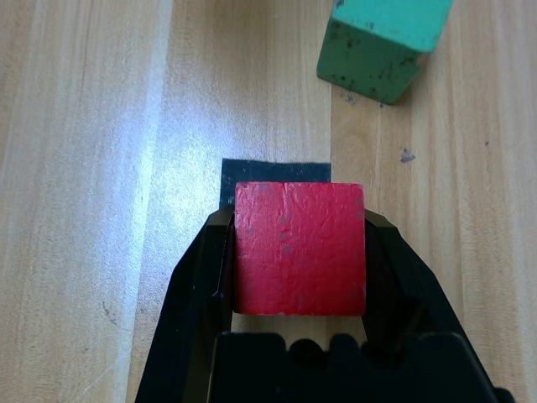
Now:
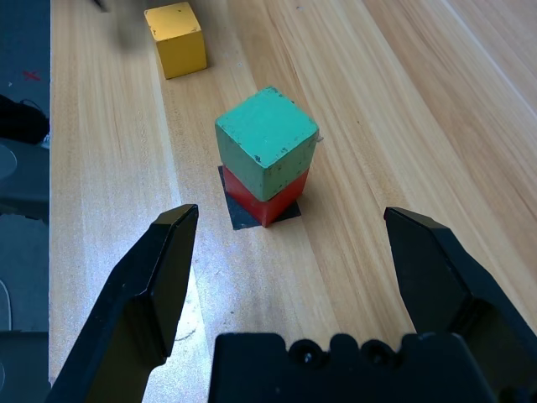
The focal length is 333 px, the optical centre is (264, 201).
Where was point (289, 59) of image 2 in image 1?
out of view
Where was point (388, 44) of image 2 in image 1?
out of view
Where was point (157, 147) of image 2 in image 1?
[135, 88]
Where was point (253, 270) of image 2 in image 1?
hidden
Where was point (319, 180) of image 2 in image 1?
hidden
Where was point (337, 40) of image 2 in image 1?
out of view
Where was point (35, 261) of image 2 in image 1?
hidden
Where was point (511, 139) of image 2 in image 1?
out of view
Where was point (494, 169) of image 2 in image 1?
out of view
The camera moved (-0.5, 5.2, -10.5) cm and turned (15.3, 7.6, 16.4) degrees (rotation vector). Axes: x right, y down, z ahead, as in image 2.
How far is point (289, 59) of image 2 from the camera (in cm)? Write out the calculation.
Same point in image 1: out of view, so can't triangulate
Estimated depth ≈ 30.6 cm
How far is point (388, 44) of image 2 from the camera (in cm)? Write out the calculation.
Same point in image 1: out of view, so can't triangulate
Estimated depth ≈ 31.7 cm
